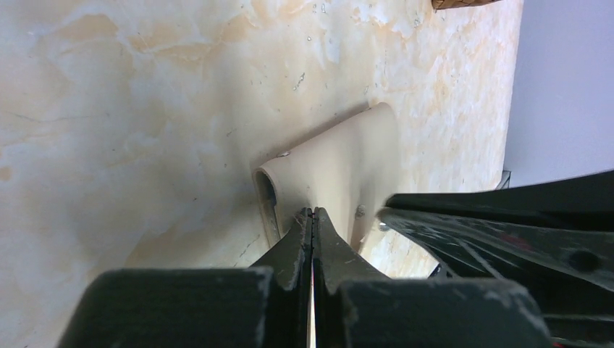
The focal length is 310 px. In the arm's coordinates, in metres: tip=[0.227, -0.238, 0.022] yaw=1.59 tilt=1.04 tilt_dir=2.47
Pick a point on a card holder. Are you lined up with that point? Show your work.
Card holder: at (340, 167)
Where the gripper would land if lowered straight down: (288, 208)
Offset right in the image ≈ 0.033 m
Offset up in the image ≈ 0.019 m
Image right, in the arm's axes = (cos(yaw), sin(yaw)) = (cos(1.59), sin(1.59)) = (-0.019, 1.000)
Image up, in the arm's axes = (-sin(yaw), cos(yaw)) = (-1.000, -0.019)
Move = offset right · image right + offset up · image up = 0.033 · (-0.019, 1.000) + 0.019 · (-1.000, -0.019) = (-0.020, 0.033) m
New position = tip + move = (0.227, -0.238) + (-0.020, 0.033) = (0.207, -0.205) m
Distance to move = √((-0.020)² + 0.033²) = 0.039 m
Lined up (within 0.02 m)? 0.039 ≥ 0.02, so no
